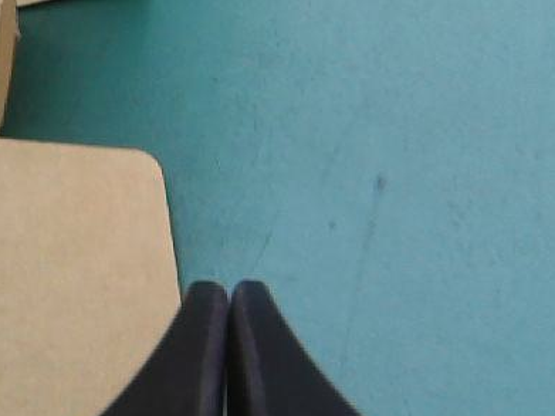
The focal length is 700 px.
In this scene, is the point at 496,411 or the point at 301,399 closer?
the point at 301,399

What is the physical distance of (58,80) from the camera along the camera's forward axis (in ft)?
1.422

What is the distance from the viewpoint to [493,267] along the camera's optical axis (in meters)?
0.394

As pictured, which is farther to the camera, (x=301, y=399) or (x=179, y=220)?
(x=179, y=220)

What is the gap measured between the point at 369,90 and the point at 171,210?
14.2 cm

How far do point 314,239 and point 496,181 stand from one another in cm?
10.8

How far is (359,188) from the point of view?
409 millimetres

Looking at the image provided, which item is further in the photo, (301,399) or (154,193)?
(154,193)

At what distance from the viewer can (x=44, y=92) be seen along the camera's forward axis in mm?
430

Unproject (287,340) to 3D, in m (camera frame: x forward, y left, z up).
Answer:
(0.100, -0.001, -0.018)

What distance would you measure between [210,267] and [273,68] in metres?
0.132

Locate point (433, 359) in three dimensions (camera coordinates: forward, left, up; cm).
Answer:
(37.7, -7.9, -7.7)

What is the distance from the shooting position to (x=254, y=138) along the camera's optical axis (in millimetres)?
420

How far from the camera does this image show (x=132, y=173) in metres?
0.410

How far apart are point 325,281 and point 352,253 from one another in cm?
2.2

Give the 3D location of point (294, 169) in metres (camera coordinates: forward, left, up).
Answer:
(0.413, -0.010, 0.023)

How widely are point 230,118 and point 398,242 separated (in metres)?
0.122

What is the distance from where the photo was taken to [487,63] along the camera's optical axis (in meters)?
0.436

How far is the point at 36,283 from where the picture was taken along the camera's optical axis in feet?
1.269

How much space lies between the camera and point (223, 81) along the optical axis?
0.433m

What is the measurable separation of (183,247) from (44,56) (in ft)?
0.529
